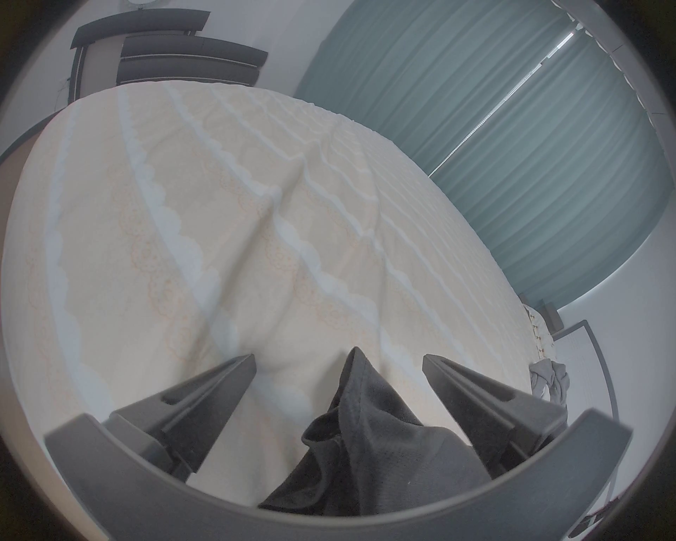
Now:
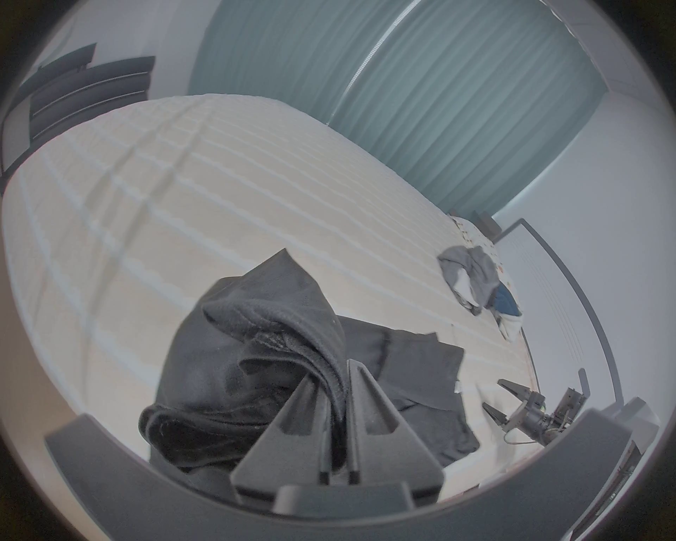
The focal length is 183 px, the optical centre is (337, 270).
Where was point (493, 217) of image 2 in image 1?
[559, 310]
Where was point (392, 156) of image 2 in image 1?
[483, 227]
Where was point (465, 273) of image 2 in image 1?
[547, 390]
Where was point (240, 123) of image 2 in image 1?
[393, 171]
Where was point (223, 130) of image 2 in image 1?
[389, 179]
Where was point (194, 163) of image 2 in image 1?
[396, 240]
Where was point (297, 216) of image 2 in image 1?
[483, 344]
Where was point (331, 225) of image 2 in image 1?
[496, 353]
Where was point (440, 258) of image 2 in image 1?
[532, 371]
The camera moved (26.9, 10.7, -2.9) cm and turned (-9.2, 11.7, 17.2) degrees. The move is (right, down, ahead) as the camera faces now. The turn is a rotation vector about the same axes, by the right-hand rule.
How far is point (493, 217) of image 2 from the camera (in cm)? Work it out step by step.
Match in image 1: (559, 310)
Lens distortion: too large to triangulate
Depth ~ 139.6 cm
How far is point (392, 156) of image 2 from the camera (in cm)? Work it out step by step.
Match in image 1: (483, 227)
Lens distortion: too large to triangulate
Depth ~ 131.1 cm
